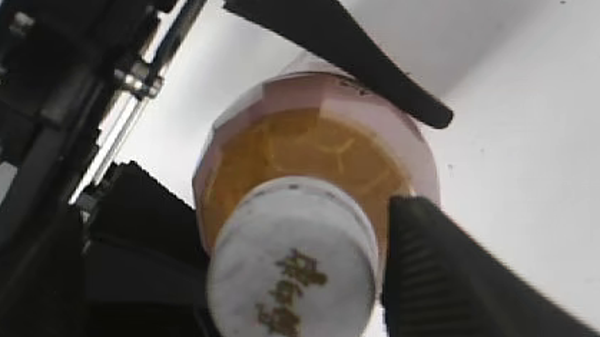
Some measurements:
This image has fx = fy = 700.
The gap from the gripper tips to the white cap is around 0.4 in.
The side offset from the fingertips to the bottle @ [304, 164] works out to 0.6 in right.
Counting only the direction the gripper points, the bottle @ [304, 164] is ahead of the jaw tips by 1.5 in.
